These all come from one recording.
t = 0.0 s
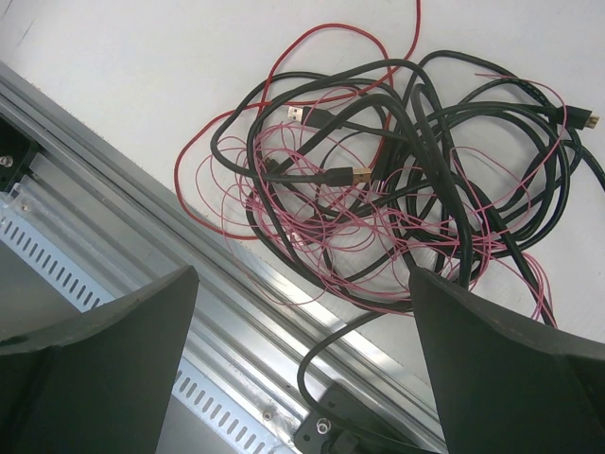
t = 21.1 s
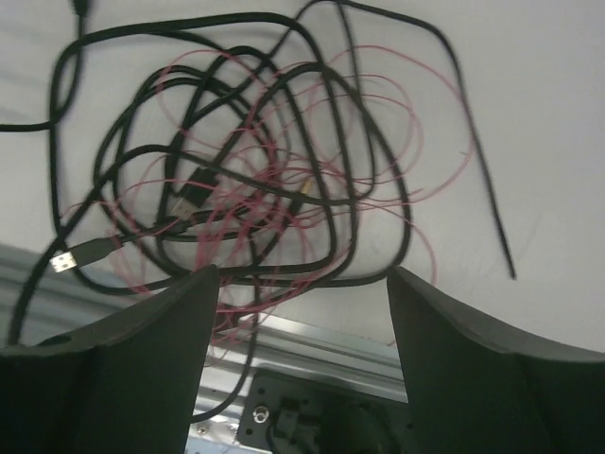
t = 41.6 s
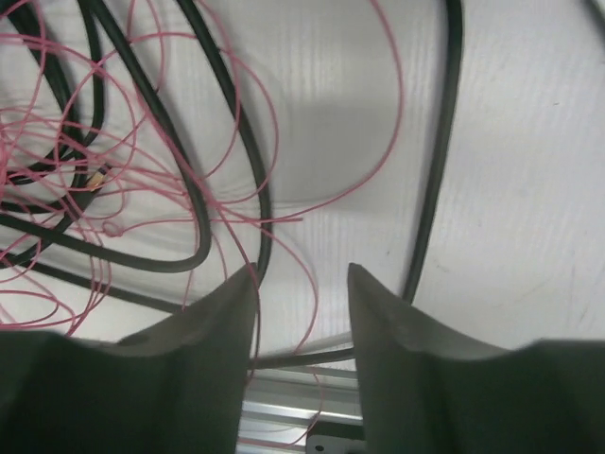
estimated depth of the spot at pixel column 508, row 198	17.4 centimetres.
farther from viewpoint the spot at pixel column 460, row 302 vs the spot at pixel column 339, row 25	The spot at pixel column 460, row 302.
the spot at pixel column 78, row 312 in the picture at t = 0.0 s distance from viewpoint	40.0 centimetres.
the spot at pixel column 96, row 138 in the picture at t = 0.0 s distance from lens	40.1 centimetres.
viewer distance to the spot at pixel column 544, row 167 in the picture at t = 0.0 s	30.8 centimetres.
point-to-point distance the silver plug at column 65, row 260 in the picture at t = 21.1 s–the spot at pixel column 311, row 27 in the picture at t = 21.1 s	27.4 centimetres.
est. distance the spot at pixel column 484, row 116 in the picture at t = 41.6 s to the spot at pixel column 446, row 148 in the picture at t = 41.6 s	2.1 centimetres.
